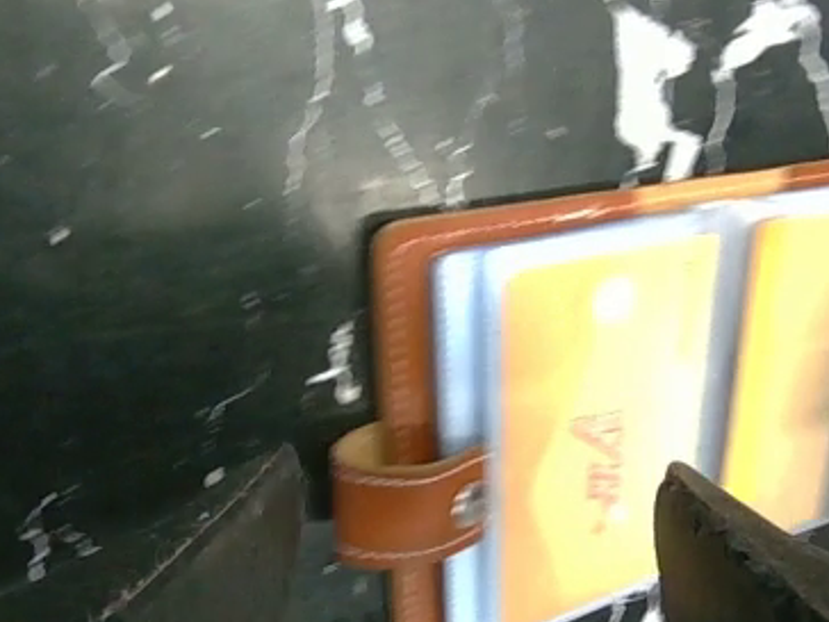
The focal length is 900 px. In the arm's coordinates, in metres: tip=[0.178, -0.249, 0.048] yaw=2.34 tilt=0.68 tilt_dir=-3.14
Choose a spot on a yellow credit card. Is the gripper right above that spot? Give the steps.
Yellow credit card: pixel (604, 333)
Where the gripper would land: (404, 409)
Error right in the image ≈ 0.043 m
Error up in the image ≈ 0.008 m
Image right, in the arm's axes = (cos(yaw), sin(yaw)) = (cos(2.34), sin(2.34)) = (-0.696, 0.718)
Image up, in the arm's axes = (-sin(yaw), cos(yaw)) = (-0.718, -0.696)
Move = error right · image right + error up · image up = 0.043 · (-0.696, 0.718) + 0.008 · (-0.718, -0.696) = (-0.036, 0.025) m
New position = tip + move = (0.178, -0.249) + (-0.036, 0.025) = (0.142, -0.224) m
Length of the move = √((-0.036)² + 0.025²) = 0.044 m
Lined up (within 0.02 m)? 0.044 ≥ 0.02, so no
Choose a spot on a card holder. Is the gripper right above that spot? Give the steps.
Card holder: pixel (406, 493)
Where the gripper would land: (404, 409)
Error right in the image ≈ -0.005 m
Error up in the image ≈ -0.012 m
Image right, in the arm's axes = (cos(yaw), sin(yaw)) = (cos(2.34), sin(2.34)) = (-0.696, 0.718)
Image up, in the arm's axes = (-sin(yaw), cos(yaw)) = (-0.718, -0.696)
Move = error right · image right + error up · image up = -0.005 · (-0.696, 0.718) + (-0.012) · (-0.718, -0.696) = (0.012, 0.005) m
New position = tip + move = (0.178, -0.249) + (0.012, 0.005) = (0.190, -0.244) m
Length of the move = √(0.012² + 0.005²) = 0.013 m
Lined up (within 0.02 m)? 0.013 < 0.02, so yes
